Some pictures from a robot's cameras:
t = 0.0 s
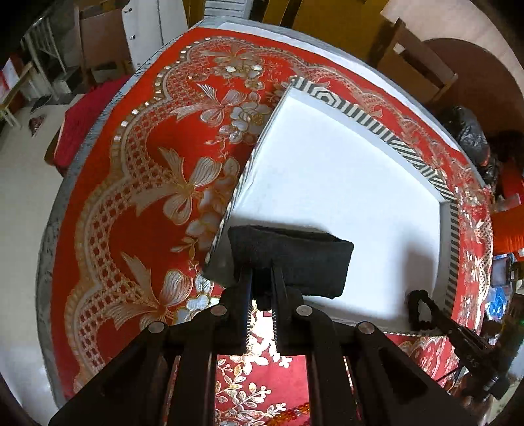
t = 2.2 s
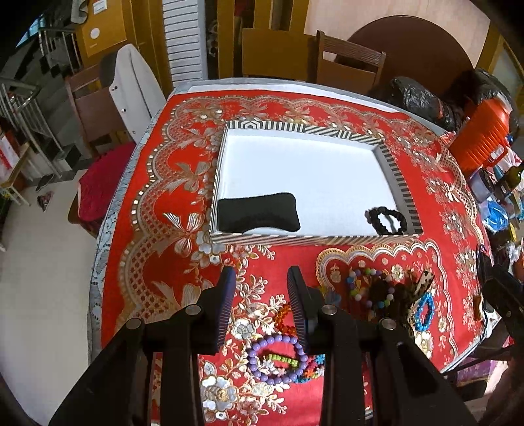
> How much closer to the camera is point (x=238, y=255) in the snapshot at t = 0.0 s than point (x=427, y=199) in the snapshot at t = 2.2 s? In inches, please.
8.5 inches
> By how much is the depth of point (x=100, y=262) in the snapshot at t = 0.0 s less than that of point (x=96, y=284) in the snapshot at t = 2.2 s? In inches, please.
3.3 inches
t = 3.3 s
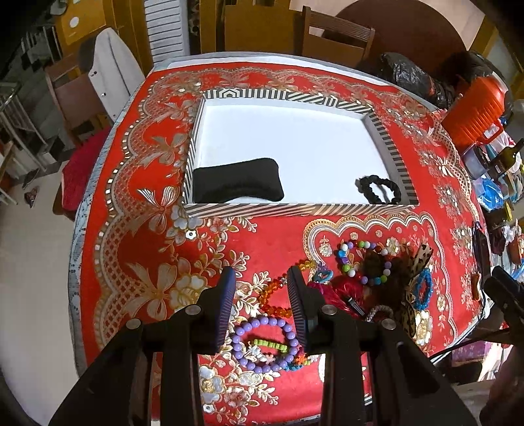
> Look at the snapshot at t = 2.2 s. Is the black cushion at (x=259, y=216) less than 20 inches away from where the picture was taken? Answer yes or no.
Yes
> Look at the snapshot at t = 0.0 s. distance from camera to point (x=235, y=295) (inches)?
3.5 inches
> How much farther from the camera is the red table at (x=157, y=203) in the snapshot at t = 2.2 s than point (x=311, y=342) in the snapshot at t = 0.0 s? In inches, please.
9.0 inches
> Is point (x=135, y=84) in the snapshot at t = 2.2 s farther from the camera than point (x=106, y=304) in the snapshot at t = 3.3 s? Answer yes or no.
Yes
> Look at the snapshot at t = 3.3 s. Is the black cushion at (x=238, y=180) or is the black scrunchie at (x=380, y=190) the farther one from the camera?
The black scrunchie
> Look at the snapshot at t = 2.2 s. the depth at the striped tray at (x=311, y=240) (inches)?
9.7 inches
